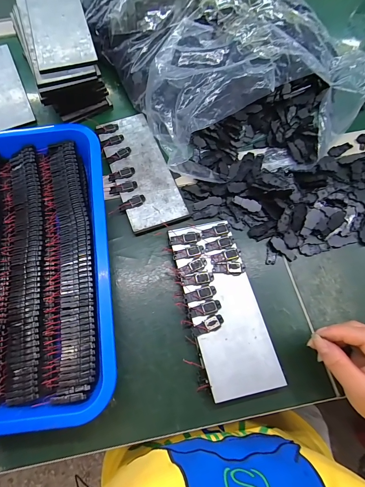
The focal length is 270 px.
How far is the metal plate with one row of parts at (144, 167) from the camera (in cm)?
39.3
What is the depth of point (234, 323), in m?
0.31
